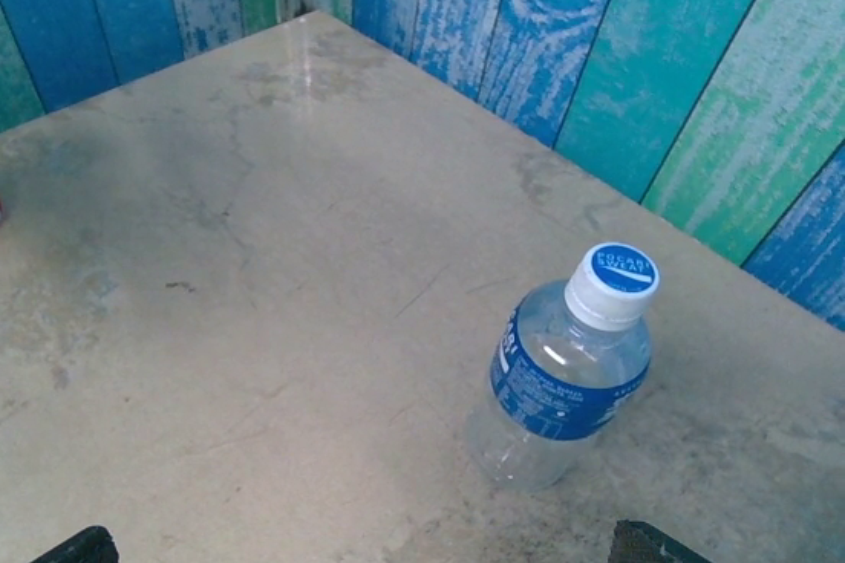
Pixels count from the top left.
<question>I'm curious how wide the bottle at pixel (571, 358) is. (in cm) Format: JSON</question>
<answer>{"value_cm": 5.9}</answer>
<question>Please estimate how far the white cap at pixel (611, 286) lies from the bottle at pixel (571, 358). (in cm) Format: JSON</question>
<answer>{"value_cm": 3.8}</answer>
<question>Give your best guess for how wide the white cap at pixel (611, 286) is. (in cm) Format: JSON</question>
<answer>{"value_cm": 3.0}</answer>
